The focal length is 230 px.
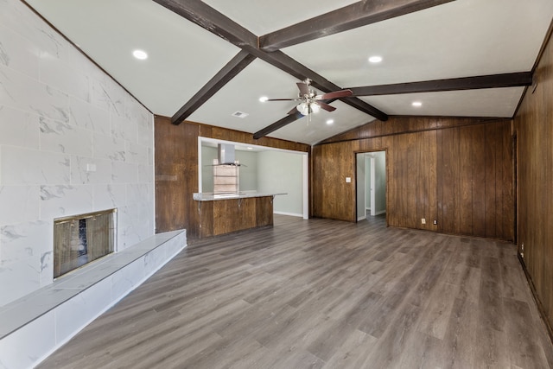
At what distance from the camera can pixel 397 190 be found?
6.20 meters

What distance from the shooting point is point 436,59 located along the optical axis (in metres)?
2.92

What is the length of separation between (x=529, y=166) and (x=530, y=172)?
9 centimetres

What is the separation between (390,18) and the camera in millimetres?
2129

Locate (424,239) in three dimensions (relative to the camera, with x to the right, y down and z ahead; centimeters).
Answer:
(316, 118, 501)

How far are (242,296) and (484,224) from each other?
17.7 ft

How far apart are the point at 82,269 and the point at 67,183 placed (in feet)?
3.25

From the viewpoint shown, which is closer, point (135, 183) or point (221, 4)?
point (221, 4)

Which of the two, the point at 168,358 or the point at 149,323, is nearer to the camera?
the point at 168,358

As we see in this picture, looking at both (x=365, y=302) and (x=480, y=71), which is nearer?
(x=365, y=302)

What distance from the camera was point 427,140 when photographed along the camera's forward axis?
18.7 feet

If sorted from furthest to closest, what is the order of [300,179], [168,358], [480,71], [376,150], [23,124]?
[300,179], [376,150], [480,71], [23,124], [168,358]

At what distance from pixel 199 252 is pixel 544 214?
4.50 m

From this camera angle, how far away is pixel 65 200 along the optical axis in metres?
2.47

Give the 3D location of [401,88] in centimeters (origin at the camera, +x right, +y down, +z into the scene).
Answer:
(204, -157, 384)

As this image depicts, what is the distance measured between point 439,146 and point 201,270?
578 centimetres

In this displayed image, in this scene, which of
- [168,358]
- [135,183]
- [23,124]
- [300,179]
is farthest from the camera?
[300,179]

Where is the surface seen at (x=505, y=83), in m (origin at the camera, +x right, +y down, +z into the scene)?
(2.98, -1.31, 3.05)

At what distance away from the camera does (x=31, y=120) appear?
2.11 metres

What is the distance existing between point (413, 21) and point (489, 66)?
148 cm

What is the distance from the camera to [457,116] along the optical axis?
5.15m

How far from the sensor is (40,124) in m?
2.19

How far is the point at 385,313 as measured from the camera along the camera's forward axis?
7.55ft
